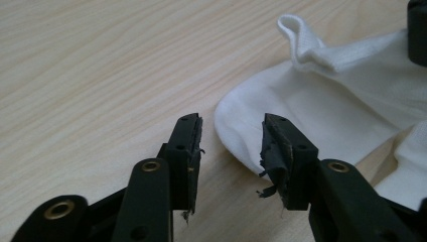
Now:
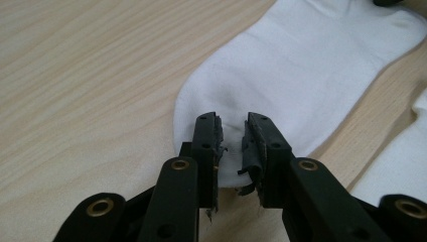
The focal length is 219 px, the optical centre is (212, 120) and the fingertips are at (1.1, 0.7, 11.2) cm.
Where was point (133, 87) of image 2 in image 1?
[129, 122]
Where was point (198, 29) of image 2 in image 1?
[194, 66]
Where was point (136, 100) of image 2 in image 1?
[131, 136]
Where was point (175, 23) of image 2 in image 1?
[173, 59]
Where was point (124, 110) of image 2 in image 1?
[119, 146]
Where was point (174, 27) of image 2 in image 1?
[171, 63]
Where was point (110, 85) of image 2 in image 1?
[106, 119]
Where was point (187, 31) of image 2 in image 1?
[184, 68]
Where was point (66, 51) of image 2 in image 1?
[67, 83]
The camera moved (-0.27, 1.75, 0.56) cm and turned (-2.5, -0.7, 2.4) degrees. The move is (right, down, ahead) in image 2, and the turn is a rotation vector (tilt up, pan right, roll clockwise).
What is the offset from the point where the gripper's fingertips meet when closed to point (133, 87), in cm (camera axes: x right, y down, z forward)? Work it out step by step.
In image 1: (129, 122)
Lens distortion: small
With the camera's turn undone = (129, 122) rotated by (2.5, 0.7, -2.4) degrees = (132, 116)
Parallax in y = 116 − 87 = 29 px
Pixels from centre = 116 − 120 = -4 px
Depth = (focal length × move down − pixels from centre × move ahead) ÷ parallax = (219 × 1.75 − (-4) × 0.56) ÷ 29 = (383.25 − (-2.24)) ÷ 29 = 385.49 ÷ 29 = 13.3 cm
Right of the camera = (x − centre x) × depth ÷ focal length = (133 − 212) × 13.3 ÷ 219 = -4.8 cm
Down from the camera = (y − centre y) × depth ÷ focal length = (87 − 120) × 13.3 ÷ 219 = -2.0 cm
Offset = (right, down, depth) − fingertips = (-4.8, -2.0, 13.3) − (1.1, 0.7, 11.2) = (-5.9, -2.7, 2.1) cm
Between the fingers? no
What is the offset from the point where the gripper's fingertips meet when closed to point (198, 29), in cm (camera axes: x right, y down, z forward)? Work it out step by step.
In image 1: (194, 66)
Lens distortion: small
With the camera's turn undone = (194, 66) rotated by (2.5, 0.7, -2.4) degrees = (194, 57)
Parallax in y = 57 − 29 = 28 px
Pixels from centre = 57 − 120 = -63 px
Depth = (focal length × move down − pixels from centre × move ahead) ÷ parallax = (219 × 1.75 − (-63) × 0.56) ÷ 28 = (383.25 − (-35.28)) ÷ 28 = 418.53 ÷ 28 = 14.9 cm
Right of the camera = (x − centre x) × depth ÷ focal length = (198 − 212) × 14.9 ÷ 219 = -1.0 cm
Down from the camera = (y − centre y) × depth ÷ focal length = (29 − 120) × 14.9 ÷ 219 = -6.2 cm
Offset = (right, down, depth) − fingertips = (-1.0, -6.2, 14.9) − (1.1, 0.7, 11.2) = (-2.1, -6.9, 3.7) cm
Between the fingers? no
